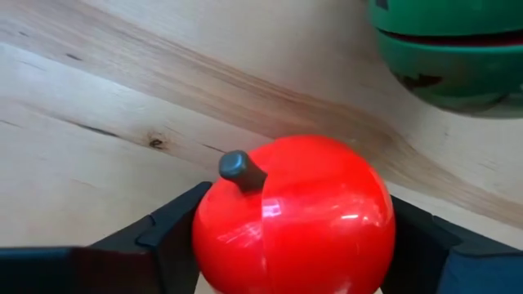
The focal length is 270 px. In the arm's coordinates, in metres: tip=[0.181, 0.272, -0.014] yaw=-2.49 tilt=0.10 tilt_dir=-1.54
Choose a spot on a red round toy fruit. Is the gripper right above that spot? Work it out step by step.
Red round toy fruit: pixel (295, 216)
Spot straight below the gripper: (288, 195)
Offset right in the image ≈ -0.005 m (measured in the arm's xy plane; from this camera angle, the point appears right of the landing spot)
Offset up in the image ≈ 0.015 m (measured in the arm's xy plane; from this camera angle, the point appears below the landing spot)
Image right, in the arm's axes = (cos(yaw), sin(yaw)) = (cos(-2.49), sin(-2.49)) = (-0.795, -0.606)
Image up, in the arm's axes = (-sin(yaw), cos(yaw)) = (0.606, -0.795)
Move = offset right × image right + offset up × image up = -0.005 × (-0.795, -0.606) + 0.015 × (0.606, -0.795) = (0.013, -0.009) m
Target = tip + move = (0.181, 0.272) + (0.013, -0.009) = (0.194, 0.263) m
Length of the move = √(0.013² + (-0.009)²) = 0.016 m
Lined up (within 0.02 m)? 0.016 < 0.02, so yes
